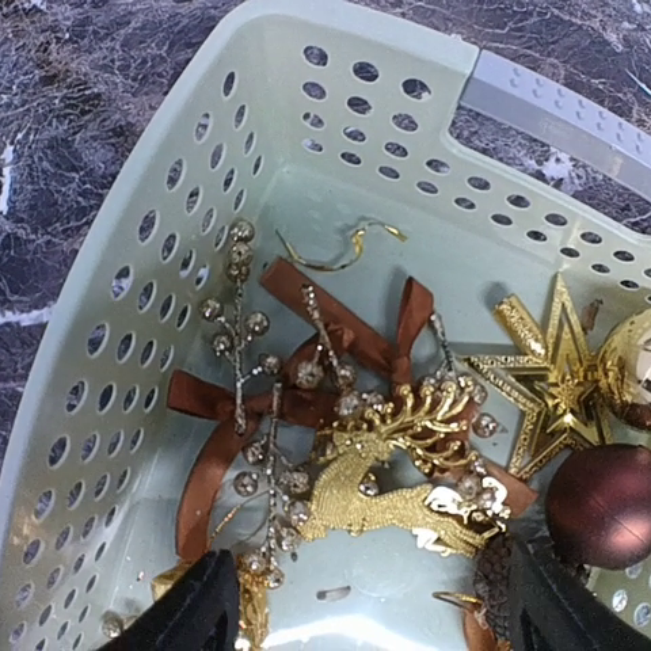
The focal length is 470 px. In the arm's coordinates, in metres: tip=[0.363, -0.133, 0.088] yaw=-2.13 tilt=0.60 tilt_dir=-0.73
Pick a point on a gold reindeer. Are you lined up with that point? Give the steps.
Gold reindeer: pixel (366, 440)
Where the gripper would land if lowered straight down: (352, 513)
Offset right in the picture ~ 0.006 m
Offset up in the picture ~ 0.026 m
Picture right, in the arm's axes = (cos(yaw), sin(yaw)) = (cos(-2.13), sin(-2.13)) = (-0.531, -0.848)
Picture up, in the arm's axes = (-sin(yaw), cos(yaw)) = (0.848, -0.531)
Move = offset right * picture right + offset up * picture up = 0.006 * (-0.531, -0.848) + 0.026 * (0.848, -0.531) = (0.019, -0.019) m
Goal = tip + move = (0.363, -0.133) + (0.019, -0.019) = (0.382, -0.152) m
Distance to move = sqrt(0.019**2 + (-0.019)**2) = 0.027 m
Lined up (within 0.02 m)? 0.027 >= 0.02, so no
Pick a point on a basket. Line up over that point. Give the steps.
Basket: pixel (275, 132)
Where the gripper would land if lowered straight down: (352, 513)
Offset right in the picture ~ -0.027 m
Offset up in the picture ~ 0.135 m
Picture right, in the arm's axes = (cos(yaw), sin(yaw)) = (cos(-2.13), sin(-2.13)) = (-0.531, -0.848)
Picture up, in the arm's axes = (-sin(yaw), cos(yaw)) = (0.848, -0.531)
Move = offset right * picture right + offset up * picture up = -0.027 * (-0.531, -0.848) + 0.135 * (0.848, -0.531) = (0.129, -0.049) m
Goal = tip + move = (0.363, -0.133) + (0.129, -0.049) = (0.492, -0.182) m
Distance to move = sqrt(0.129**2 + (-0.049)**2) = 0.138 m
Lined up before the move (within 0.02 m)? 0.138 >= 0.02, so no
